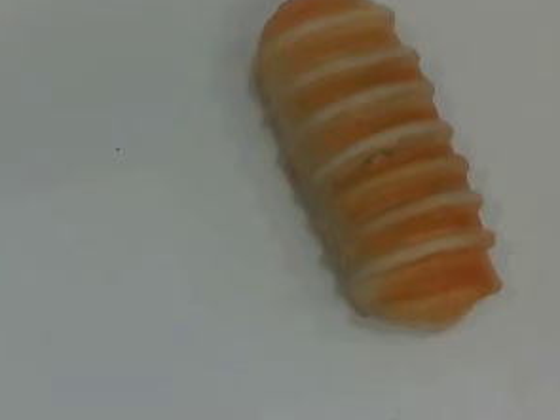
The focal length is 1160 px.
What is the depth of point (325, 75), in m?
0.462
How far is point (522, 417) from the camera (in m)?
0.465
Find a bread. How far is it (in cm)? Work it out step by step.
Location: (380, 152)
Opposite edges: (297, 195), (447, 126)
Span in pixels = sqrt((447 - 297)^2 + (195 - 126)^2) = 165 px
Real span ≈ 6.5 cm
Depth = focal length * real span / span in pixels = 1160 * 6.5 / 165 = 45.7 cm
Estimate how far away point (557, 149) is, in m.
0.498
